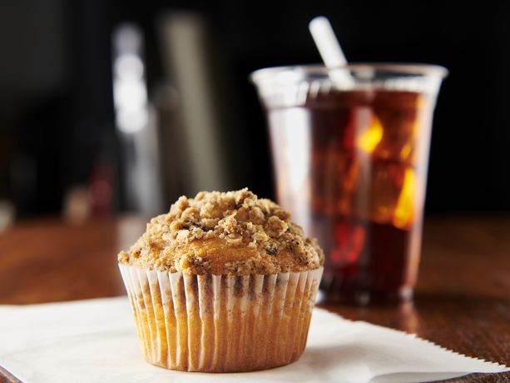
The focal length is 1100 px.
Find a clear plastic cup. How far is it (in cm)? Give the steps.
Location: (354, 167)
Opposite edges: (336, 69), (379, 300)
Size in the image = sqrt((379 - 336)^2 + (300 - 69)^2) = 235 px
Physical size: about 11.5 cm
Depth = focal length * physical size / size in the image = 1100 * 11.5 / 235 = 53.8 cm
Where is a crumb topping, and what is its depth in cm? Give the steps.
Location: (225, 237)
Opposite edges: (120, 252), (314, 239)
Size in the image = sqrt((314 - 120)^2 + (252 - 239)^2) = 194 px
Physical size: about 7.6 cm
Depth = focal length * physical size / size in the image = 1100 * 7.6 / 194 = 43.1 cm
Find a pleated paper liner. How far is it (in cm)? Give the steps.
Location: (220, 318)
Opposite edges: (134, 315), (309, 320)
Size in the image = sqrt((309 - 134)^2 + (320 - 315)^2) = 175 px
Physical size: about 6.7 cm
Depth = focal length * physical size / size in the image = 1100 * 6.7 / 175 = 42.1 cm
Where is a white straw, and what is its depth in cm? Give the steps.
Location: (330, 50)
Opposite edges: (314, 17), (348, 86)
Size in the image = sqrt((348 - 314)^2 + (86 - 17)^2) = 77 px
Physical size: about 3.8 cm
Depth = focal length * physical size / size in the image = 1100 * 3.8 / 77 = 54.3 cm
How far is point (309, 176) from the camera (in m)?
0.543
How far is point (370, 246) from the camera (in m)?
0.537
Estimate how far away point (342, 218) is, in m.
0.539
